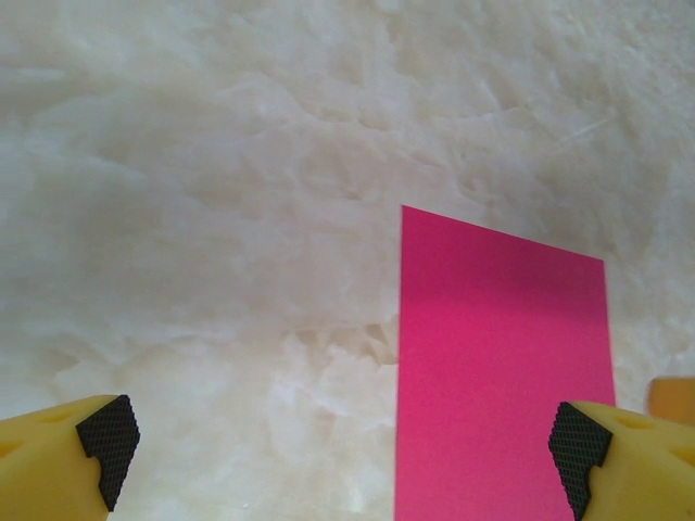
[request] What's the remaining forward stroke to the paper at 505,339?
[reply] Close to 5.6 inches.
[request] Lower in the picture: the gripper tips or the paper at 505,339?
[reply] In the picture, the gripper tips appear lower than the paper at 505,339.
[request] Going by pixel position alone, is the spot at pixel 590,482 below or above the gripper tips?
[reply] The spot at pixel 590,482 appears below the gripper tips in the picture.
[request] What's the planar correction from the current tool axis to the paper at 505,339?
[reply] It's 3.8 inches to the right and 3.2 inches down.
